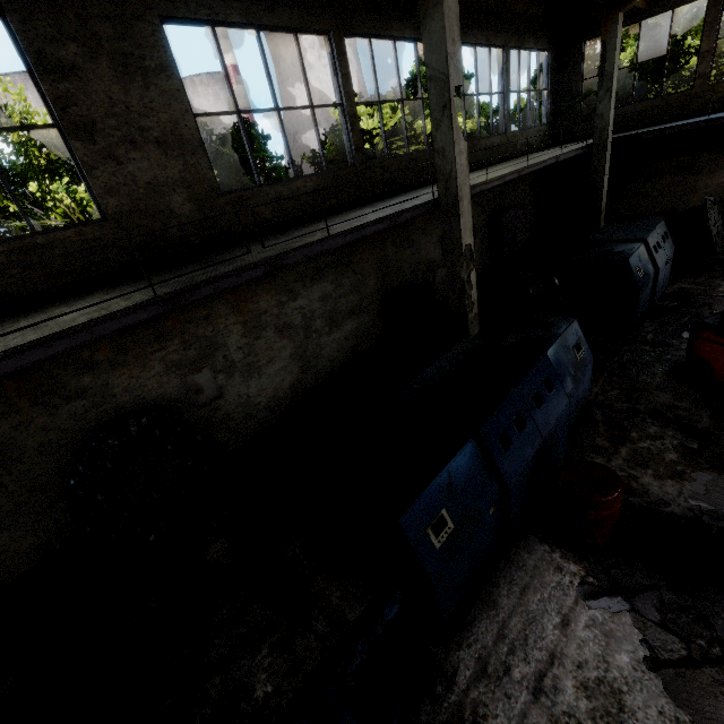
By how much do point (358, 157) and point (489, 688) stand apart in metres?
10.0

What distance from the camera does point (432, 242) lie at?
11.8 meters

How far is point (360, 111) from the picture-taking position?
1622 cm

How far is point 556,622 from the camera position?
159 inches

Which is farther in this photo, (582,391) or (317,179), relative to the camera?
(317,179)

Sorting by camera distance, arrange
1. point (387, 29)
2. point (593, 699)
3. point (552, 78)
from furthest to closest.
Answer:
point (552, 78) > point (387, 29) > point (593, 699)

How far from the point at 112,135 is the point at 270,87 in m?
3.27

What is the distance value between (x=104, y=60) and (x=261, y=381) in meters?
5.90

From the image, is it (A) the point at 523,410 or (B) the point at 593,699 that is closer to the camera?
(B) the point at 593,699

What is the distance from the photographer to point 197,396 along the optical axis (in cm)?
726

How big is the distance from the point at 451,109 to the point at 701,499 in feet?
23.8

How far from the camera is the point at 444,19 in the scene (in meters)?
5.93

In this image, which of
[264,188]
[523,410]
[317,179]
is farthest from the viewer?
[317,179]

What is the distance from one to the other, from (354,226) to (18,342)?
4601mm

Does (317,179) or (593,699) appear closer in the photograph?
(593,699)

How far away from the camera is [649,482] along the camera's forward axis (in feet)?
17.5

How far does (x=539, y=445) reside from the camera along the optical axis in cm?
498

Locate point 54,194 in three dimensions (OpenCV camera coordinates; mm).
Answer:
(-12150, -6646, 14320)

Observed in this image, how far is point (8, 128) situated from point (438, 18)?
260 inches

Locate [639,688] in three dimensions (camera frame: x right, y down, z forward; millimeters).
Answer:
(2652, 3117, 3457)

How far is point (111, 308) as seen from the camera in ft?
13.5

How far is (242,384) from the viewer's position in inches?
313

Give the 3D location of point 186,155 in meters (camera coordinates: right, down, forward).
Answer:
(-3.07, -3.61, 6.32)
